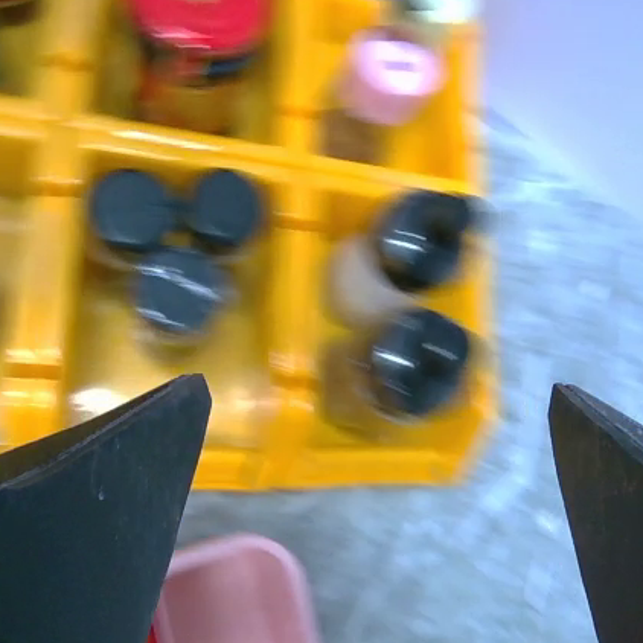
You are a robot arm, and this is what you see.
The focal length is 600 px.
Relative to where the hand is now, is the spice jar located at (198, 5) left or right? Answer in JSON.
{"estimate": "left"}
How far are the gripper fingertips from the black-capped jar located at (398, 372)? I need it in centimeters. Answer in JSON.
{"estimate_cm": 15.1}
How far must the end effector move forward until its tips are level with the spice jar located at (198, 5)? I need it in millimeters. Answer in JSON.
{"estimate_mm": 204}
